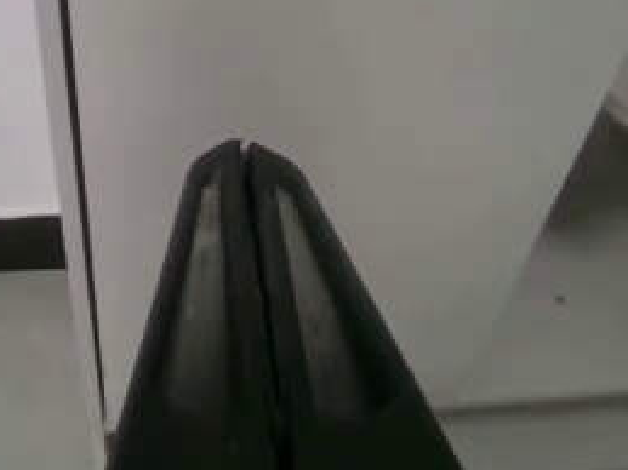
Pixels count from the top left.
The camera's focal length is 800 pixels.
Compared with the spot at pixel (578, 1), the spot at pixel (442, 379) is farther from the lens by 21 centimeters.
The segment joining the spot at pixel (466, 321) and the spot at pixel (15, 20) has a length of 40 centimeters.
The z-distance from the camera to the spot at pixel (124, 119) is 32 centimeters.
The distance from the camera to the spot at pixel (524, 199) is 43 centimeters.
